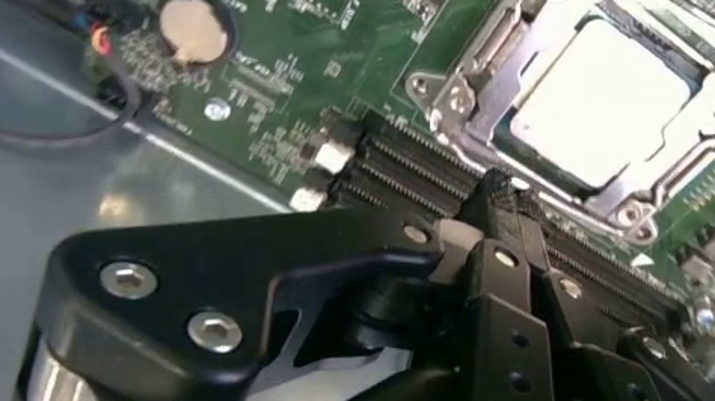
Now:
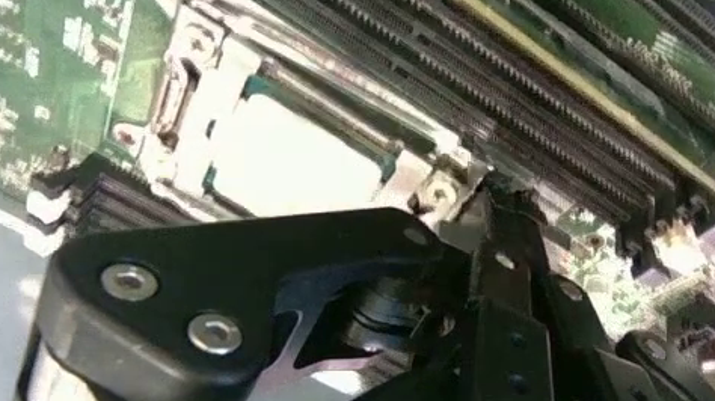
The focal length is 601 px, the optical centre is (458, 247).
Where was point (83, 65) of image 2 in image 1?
[402, 13]
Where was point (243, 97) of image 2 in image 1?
[578, 27]
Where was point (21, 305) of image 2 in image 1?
hidden
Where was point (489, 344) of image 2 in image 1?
on the gripper
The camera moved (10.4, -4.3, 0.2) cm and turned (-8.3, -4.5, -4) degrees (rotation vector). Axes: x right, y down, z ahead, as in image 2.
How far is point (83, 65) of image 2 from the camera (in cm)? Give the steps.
Match in image 1: (402, 13)
Lens distortion: small
Corrected for the turn = (402, 13) rotated by (8.3, 4.5, 4) degrees = (468, -95)
Disparity in x = 468 − 83 = 385 px
Pixels from centre = 468 − 458 = 10 px
Depth = (focal length × move right − pixels from centre × move ahead) / disparity = (601 × 10.4 − 10 × 0.2) / 385 = (6250.4 − 2) / 385 = 6248.4 / 385 = 16.2 cm
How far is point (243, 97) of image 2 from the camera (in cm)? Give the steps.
Match in image 1: (578, 27)
Lens distortion: small
Corrected for the turn = (578, 27) rotated by (8.3, 4.5, 4) degrees = (658, -72)
Disparity in x = 658 − 243 = 415 px
Pixels from centre = 658 − 458 = 200 px
Depth = (focal length × move right − pixels from centre × move ahead) / disparity = (601 × 10.4 − 200 × 0.2) / 415 = (6250.4 − 40) / 415 = 6210.4 / 415 = 15.0 cm
